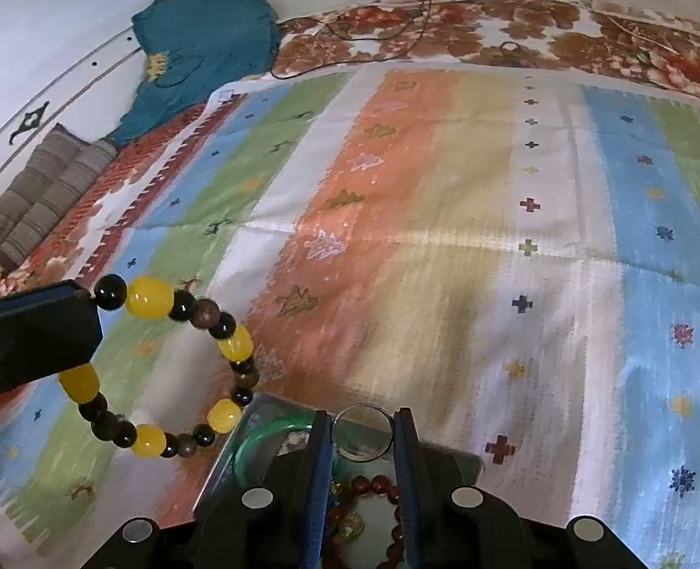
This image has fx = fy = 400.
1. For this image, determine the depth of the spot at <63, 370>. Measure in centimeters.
about 7.8 centimeters
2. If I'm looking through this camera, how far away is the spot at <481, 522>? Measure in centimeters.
about 6.3 centimeters
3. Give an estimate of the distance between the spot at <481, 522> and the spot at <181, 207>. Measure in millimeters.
about 540 millimeters
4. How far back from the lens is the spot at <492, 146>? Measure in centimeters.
about 41.9 centimeters
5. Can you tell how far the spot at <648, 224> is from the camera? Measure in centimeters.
about 29.9 centimeters
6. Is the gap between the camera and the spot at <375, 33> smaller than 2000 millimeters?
yes
